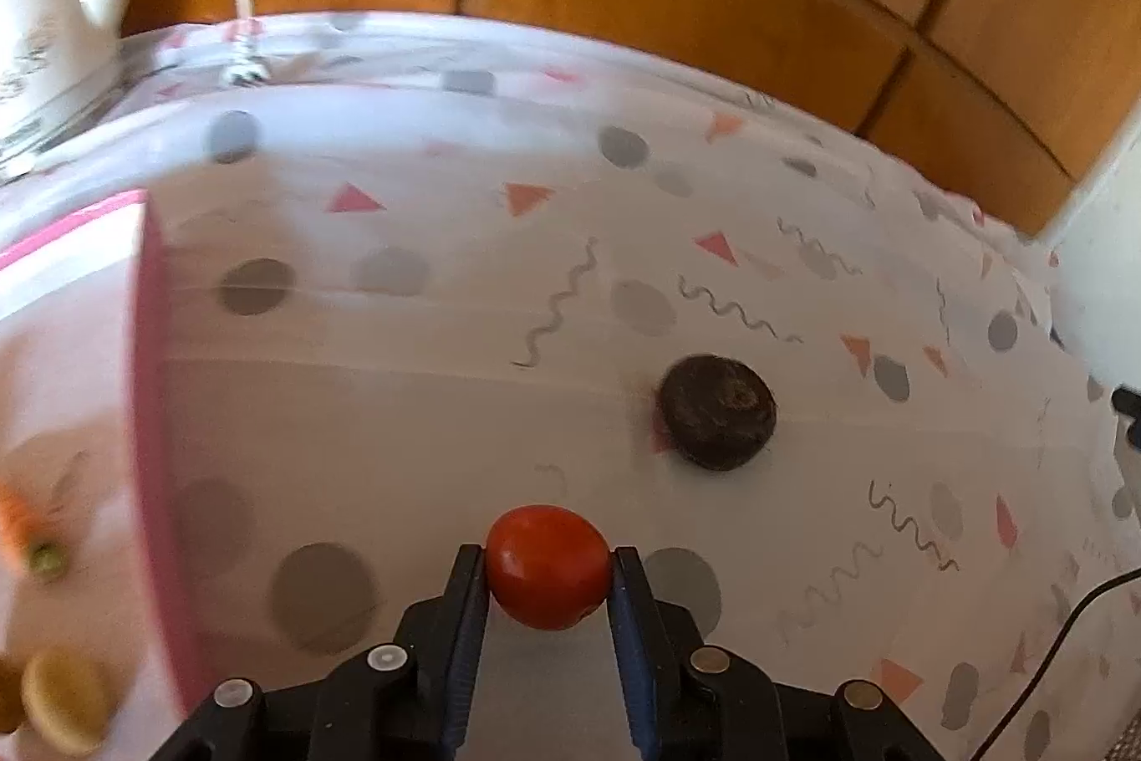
For a 0.06 m opening, is the dark round fruit at 717,412 narrow enough?
Yep
What is the Euclidean distance between the small red tomato at 547,567 and the pink-edged tray at 153,446, in metres?
Approximately 0.114 m
